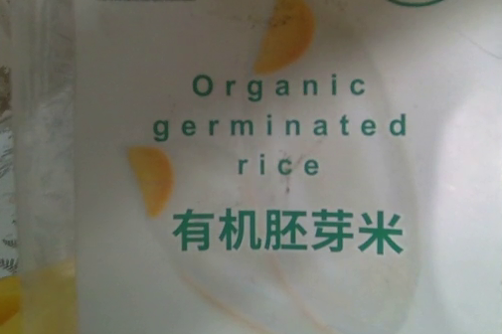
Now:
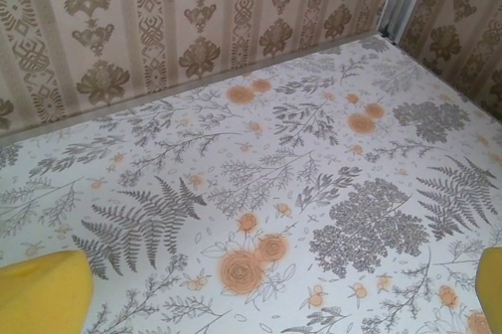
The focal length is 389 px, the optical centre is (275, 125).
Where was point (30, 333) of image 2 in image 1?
on the gripper
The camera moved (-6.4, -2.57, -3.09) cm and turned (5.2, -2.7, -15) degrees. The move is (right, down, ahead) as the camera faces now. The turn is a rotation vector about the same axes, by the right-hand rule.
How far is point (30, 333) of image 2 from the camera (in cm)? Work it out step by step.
In image 1: it moves with the camera, so can't triangulate
Depth ≈ 7.3 cm
